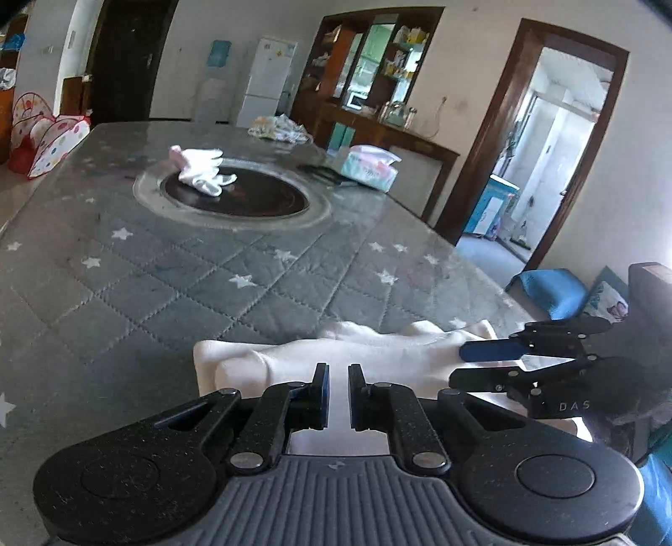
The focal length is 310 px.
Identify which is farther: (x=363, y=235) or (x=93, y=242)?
(x=363, y=235)

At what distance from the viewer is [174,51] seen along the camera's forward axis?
2.638 meters

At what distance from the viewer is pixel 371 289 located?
1.088 ft

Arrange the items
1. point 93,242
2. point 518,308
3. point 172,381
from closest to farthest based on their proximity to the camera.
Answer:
point 172,381, point 93,242, point 518,308

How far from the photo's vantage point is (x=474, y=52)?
1681 mm

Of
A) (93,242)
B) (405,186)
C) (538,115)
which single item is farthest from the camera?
(538,115)

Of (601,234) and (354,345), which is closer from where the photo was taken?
(354,345)

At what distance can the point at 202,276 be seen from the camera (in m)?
0.260

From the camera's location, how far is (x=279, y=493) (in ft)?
0.165

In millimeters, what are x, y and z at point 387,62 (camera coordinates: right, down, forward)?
(491, -2379, 2521)

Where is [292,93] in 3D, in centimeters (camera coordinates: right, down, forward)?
(-64.7, -283.5, 368.6)

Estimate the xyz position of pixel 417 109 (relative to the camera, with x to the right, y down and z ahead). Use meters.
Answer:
(0.660, -1.557, 2.233)

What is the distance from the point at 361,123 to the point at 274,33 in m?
2.871

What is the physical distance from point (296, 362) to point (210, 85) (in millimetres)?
4342

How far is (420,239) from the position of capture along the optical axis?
1.664 ft

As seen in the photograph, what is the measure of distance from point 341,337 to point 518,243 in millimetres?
4138

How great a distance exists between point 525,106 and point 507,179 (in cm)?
101.2

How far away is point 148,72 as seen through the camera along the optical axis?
2668mm

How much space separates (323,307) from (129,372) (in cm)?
17.3

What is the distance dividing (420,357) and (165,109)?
14.654ft

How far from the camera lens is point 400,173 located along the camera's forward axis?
2509 millimetres

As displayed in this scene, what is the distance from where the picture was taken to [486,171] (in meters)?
2.068
